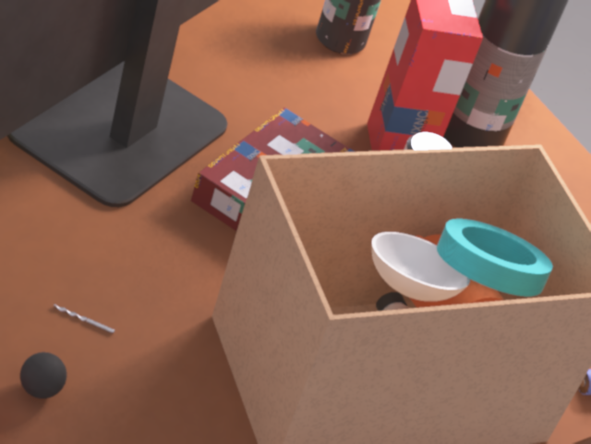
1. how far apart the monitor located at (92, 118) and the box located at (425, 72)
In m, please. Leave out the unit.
0.38
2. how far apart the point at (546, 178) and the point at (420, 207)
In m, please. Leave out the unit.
0.13
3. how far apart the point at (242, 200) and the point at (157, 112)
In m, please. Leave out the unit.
0.16
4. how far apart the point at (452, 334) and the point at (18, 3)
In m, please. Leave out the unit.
0.49
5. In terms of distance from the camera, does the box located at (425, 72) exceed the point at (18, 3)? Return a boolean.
true
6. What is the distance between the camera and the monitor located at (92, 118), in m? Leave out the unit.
1.63
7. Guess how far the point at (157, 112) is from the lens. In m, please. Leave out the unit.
1.63
